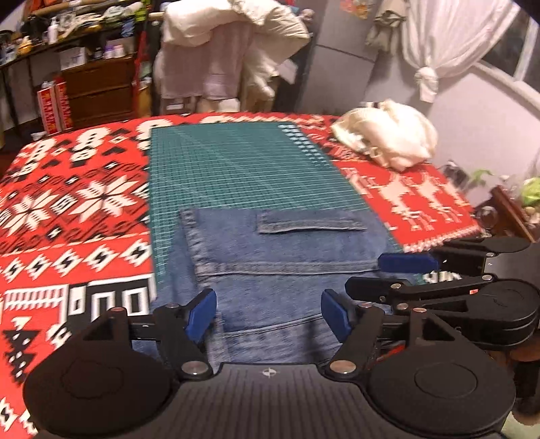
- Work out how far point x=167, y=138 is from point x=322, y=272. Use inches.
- distance from point x=167, y=138 to point x=322, y=272 is roughly 13.7 inches
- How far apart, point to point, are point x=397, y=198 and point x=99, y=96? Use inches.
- The distance from point x=397, y=198 to point x=99, y=96 is 69.3 inches.
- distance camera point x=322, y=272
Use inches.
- The camera sees point x=322, y=272 at a depth of 8.9 inches.
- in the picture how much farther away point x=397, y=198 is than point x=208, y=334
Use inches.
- The distance from the camera to point x=397, y=198 exceeds that to point x=208, y=334 by 8.8 inches.
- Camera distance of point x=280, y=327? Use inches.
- The distance between the camera and point x=280, y=327 comes out to 7.4 inches.
